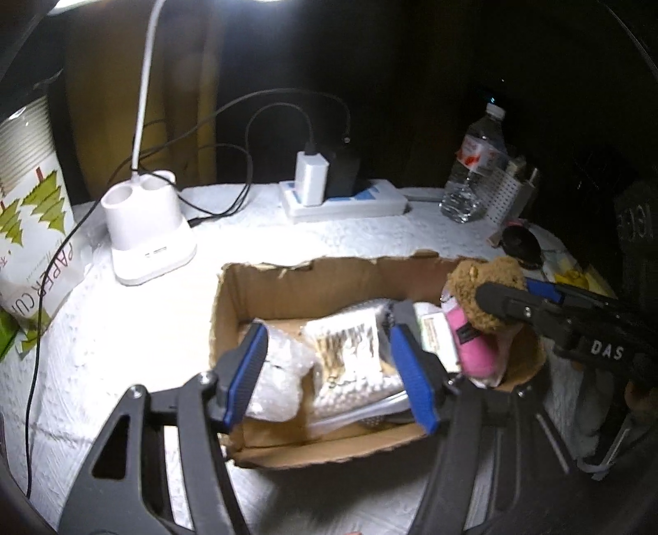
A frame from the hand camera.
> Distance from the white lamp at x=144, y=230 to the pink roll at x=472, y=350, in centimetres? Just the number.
34.2
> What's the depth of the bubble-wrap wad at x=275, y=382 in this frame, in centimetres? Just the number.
14.0
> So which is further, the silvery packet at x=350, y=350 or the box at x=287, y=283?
box
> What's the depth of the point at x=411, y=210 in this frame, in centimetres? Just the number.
40.7
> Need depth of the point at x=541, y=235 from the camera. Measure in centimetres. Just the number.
40.8
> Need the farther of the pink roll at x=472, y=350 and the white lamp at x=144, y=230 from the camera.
white lamp
